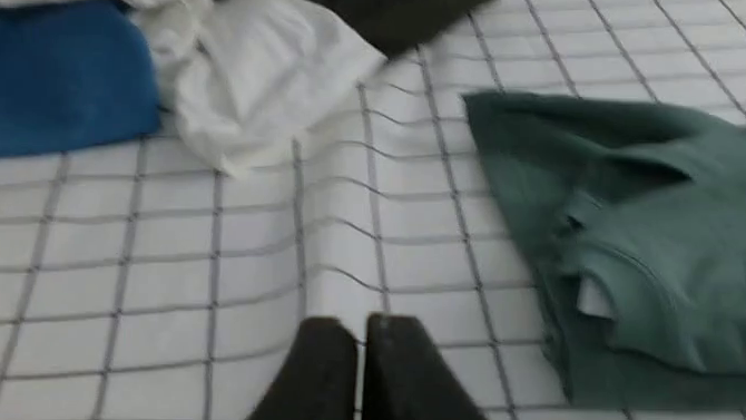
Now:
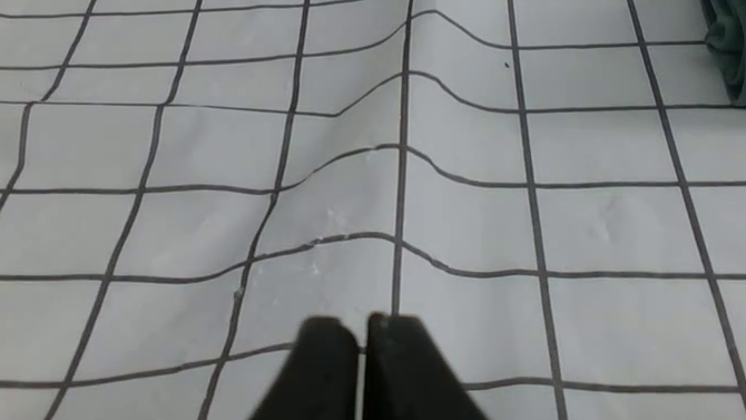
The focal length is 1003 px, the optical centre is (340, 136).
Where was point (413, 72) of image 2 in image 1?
hidden
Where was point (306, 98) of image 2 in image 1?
[218, 406]
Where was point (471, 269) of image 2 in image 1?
out of view
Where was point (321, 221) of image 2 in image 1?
out of view
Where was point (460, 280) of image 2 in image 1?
out of view
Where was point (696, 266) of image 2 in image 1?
out of view
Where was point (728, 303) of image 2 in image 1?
out of view
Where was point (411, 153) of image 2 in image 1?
out of view
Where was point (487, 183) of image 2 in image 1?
out of view
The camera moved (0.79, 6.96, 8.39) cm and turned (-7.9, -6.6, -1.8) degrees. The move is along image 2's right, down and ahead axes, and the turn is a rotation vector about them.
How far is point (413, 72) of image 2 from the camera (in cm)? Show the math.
Match in image 1: hidden, so can't triangulate
Estimated depth ≈ 35.3 cm
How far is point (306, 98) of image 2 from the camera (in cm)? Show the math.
Match in image 1: (218, 406)
Lens distortion: small
Corrected for the turn = (218, 406) rotated by (7.9, 6.6, 1.8) degrees = (330, 259)
Parallax in y = 259 - 98 = 161 px
Pixels from centre = 259 - 136 = 123 px
Depth = (focal length · move down - pixels from centre · move ahead) / parallax = (1003 · 6.96 - 123 · 8.39) / 161 = (6980.88 - 1031.97) / 161 = 5948.91 / 161 = 36.9 cm
